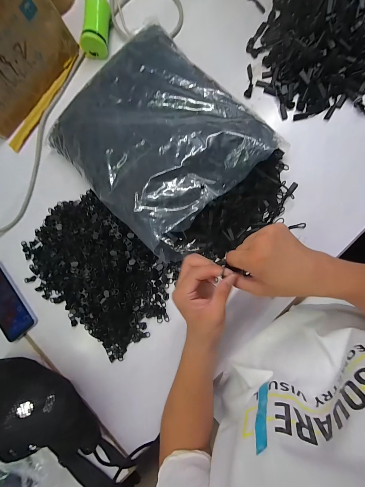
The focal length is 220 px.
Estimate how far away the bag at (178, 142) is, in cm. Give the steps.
Edge pixels: (55, 122), (197, 252)
Physical size ≈ 32.5 cm
Size in pixels = sqrt((197 - 55)^2 + (252 - 122)^2) = 193 px
Distance from the camera = focal length * physical size / size in pixels = 220 * 32.5 / 193 = 37.0 cm
